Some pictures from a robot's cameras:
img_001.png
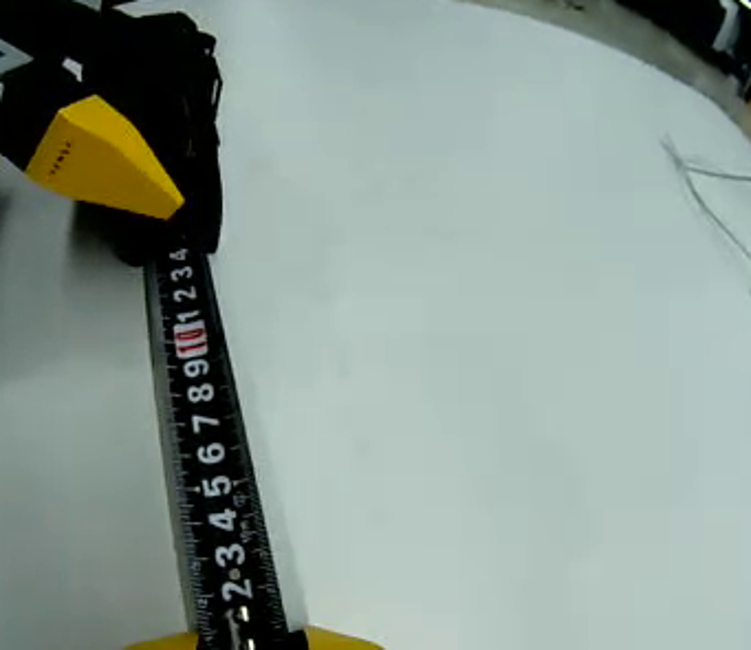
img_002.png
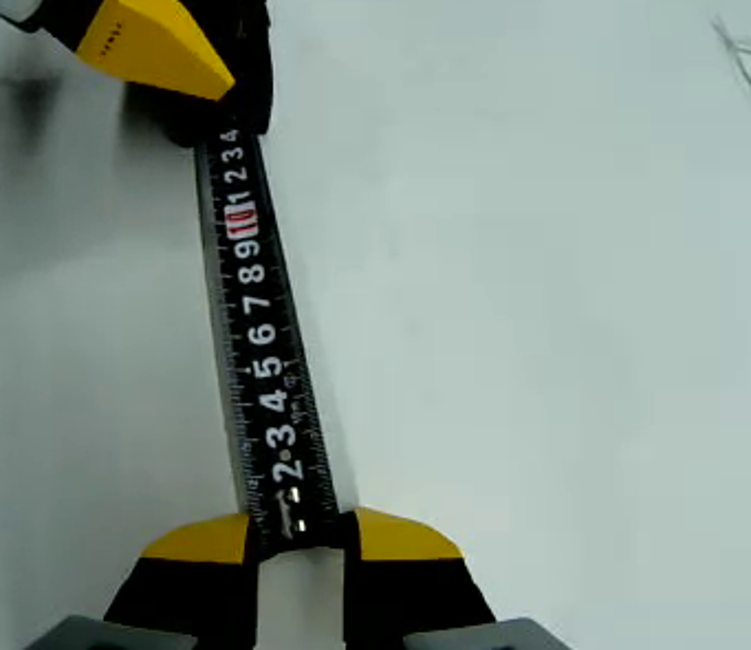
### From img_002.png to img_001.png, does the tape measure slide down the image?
yes

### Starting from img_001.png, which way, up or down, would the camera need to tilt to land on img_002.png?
down

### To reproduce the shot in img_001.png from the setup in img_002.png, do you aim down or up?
up

